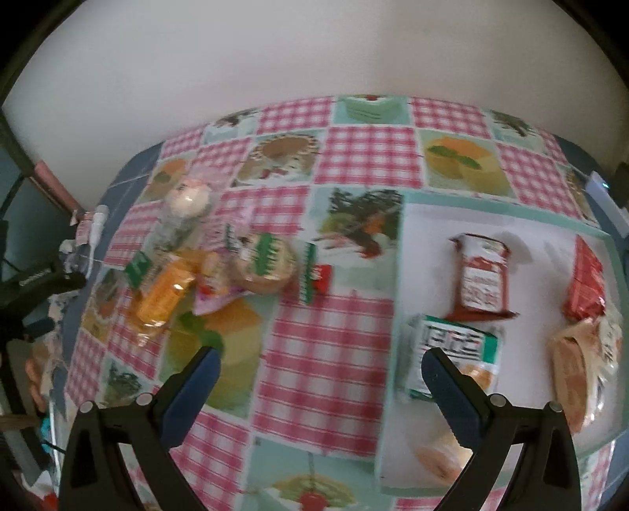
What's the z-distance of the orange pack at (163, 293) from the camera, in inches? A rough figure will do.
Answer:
7
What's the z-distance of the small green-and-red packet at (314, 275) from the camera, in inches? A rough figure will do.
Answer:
8
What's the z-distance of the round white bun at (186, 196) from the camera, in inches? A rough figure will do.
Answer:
10
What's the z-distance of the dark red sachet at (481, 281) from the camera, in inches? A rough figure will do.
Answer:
6
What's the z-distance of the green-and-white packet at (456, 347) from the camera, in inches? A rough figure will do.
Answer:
5
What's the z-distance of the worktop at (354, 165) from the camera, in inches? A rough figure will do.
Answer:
10
